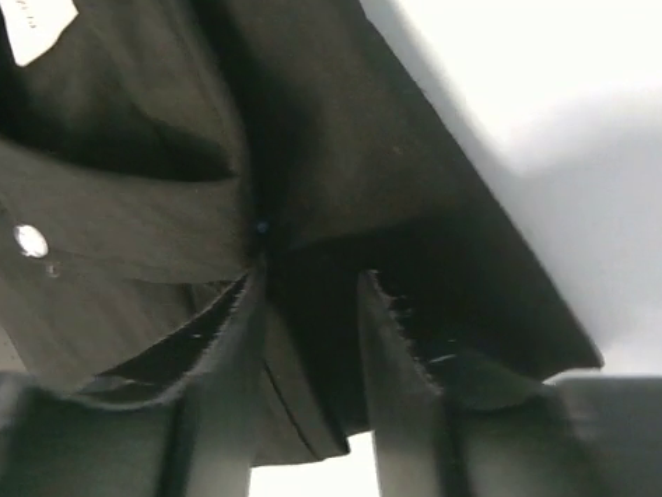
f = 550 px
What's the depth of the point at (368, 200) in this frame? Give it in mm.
approximately 136 millimetres

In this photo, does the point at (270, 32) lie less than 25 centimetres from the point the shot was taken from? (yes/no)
yes

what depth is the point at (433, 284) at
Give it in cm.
approximately 13.9 centimetres

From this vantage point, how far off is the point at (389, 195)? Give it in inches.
approximately 5.2 inches

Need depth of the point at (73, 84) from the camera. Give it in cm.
approximately 16.0 centimetres

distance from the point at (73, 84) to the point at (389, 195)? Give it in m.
approximately 0.101 metres

